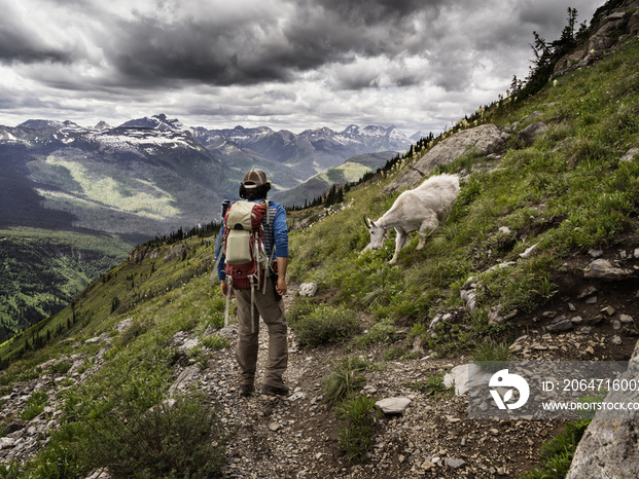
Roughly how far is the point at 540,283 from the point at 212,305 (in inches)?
436

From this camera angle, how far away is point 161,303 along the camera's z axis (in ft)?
76.0

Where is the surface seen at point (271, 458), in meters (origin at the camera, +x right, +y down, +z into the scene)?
(-0.78, 3.49, 5.11)

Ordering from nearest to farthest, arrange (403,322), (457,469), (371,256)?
(457,469), (403,322), (371,256)

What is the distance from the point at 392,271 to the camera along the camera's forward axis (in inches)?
399

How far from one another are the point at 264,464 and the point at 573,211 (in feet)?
25.9

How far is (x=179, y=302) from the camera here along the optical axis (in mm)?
18602

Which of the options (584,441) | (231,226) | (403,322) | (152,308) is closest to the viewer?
(584,441)

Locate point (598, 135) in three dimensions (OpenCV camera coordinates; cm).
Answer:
(823, -309, 997)

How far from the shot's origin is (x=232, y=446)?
521cm

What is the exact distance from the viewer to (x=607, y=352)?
4.69 meters

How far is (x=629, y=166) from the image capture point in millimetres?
7348

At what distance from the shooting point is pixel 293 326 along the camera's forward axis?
30.2 feet

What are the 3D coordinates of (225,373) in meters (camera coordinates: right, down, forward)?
(-2.23, 3.18, 7.58)

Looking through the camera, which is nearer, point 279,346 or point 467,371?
point 467,371

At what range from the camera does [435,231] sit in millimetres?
10893

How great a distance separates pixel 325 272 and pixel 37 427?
382 inches

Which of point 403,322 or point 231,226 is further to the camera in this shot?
point 403,322

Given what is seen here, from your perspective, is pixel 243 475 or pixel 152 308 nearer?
pixel 243 475

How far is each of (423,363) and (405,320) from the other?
1.71 m

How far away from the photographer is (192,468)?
4.40m

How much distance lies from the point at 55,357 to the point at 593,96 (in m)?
28.9

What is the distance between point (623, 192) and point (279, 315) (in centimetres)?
719
